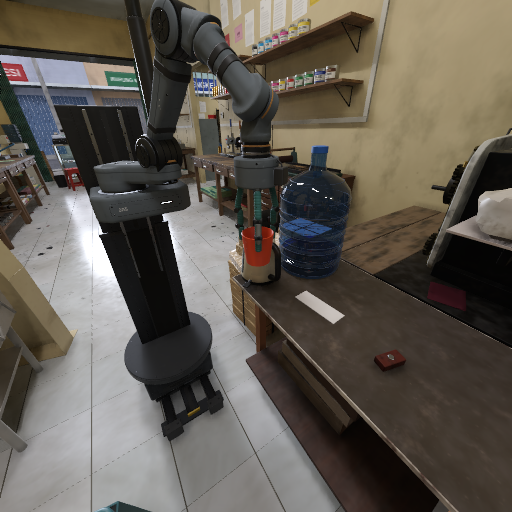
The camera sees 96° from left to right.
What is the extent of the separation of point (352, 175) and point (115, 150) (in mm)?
1968

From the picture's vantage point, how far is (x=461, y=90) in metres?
1.379

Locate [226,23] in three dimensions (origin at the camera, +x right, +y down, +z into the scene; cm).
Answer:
(-40.3, -317.9, 311.5)

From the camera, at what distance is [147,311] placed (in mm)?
1113

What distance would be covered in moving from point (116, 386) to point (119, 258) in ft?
2.580

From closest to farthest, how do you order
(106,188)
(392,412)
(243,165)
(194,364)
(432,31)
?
1. (243,165)
2. (392,412)
3. (106,188)
4. (194,364)
5. (432,31)

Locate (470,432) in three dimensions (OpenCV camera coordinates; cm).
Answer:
(44.1, 36.3, 46.9)

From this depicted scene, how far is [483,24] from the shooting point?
1.237m

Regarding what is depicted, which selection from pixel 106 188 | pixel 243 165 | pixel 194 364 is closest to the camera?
pixel 243 165

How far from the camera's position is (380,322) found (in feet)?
2.405

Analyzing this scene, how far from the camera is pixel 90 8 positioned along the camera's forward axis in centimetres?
520.4

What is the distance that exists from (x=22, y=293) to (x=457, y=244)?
6.673ft

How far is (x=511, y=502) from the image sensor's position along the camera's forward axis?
382 millimetres

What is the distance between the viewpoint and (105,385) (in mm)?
1249

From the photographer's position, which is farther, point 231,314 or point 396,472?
point 231,314

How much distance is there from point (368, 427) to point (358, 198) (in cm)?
183.8

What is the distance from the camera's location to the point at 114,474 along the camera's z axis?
0.925 m

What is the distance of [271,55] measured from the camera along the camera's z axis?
2.386 m

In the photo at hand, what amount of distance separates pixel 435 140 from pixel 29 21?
8438 millimetres

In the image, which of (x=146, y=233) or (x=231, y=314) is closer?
(x=146, y=233)

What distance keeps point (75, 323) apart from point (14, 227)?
2.955 metres

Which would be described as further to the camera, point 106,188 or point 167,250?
point 167,250

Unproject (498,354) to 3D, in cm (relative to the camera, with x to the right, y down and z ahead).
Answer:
(66.4, 27.0, 62.4)
